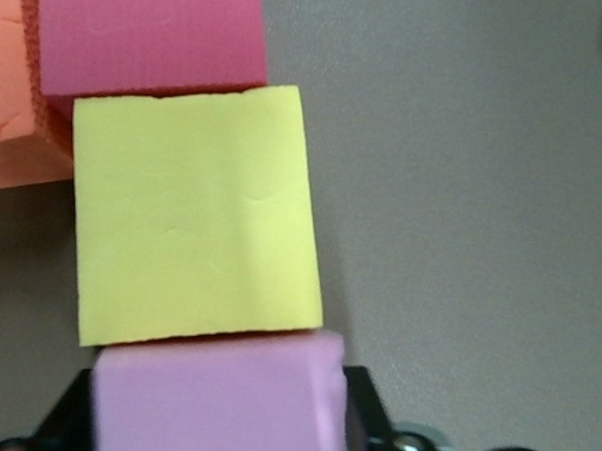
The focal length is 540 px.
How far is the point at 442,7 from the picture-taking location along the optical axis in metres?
0.208

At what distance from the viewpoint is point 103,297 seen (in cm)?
12.9

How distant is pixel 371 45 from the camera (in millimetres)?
204

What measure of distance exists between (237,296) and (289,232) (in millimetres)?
20

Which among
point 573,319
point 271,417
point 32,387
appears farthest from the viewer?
point 573,319

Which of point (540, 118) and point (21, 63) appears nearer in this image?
point (21, 63)

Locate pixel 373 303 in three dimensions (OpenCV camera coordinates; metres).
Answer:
(0.025, 0.027, 0.195)

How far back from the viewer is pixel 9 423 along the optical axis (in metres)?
0.179

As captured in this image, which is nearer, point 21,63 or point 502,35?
point 21,63

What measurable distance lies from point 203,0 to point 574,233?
0.156 meters

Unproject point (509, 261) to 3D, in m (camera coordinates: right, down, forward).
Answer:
(0.075, 0.013, 0.202)

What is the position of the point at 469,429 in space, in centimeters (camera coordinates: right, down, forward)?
(5.8, 7.1, 19.5)

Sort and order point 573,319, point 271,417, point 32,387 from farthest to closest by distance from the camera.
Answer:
point 573,319 → point 32,387 → point 271,417

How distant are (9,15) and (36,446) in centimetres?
10.8

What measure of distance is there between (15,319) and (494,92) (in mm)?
194

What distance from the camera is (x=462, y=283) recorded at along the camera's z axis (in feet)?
0.653

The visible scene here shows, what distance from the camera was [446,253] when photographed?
0.655ft

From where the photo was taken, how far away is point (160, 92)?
0.137m

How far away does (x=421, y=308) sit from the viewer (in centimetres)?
19.7

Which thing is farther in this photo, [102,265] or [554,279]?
[554,279]

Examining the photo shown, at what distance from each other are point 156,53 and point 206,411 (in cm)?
9.0

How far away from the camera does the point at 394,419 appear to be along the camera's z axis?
0.632ft

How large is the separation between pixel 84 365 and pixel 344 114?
12.9cm
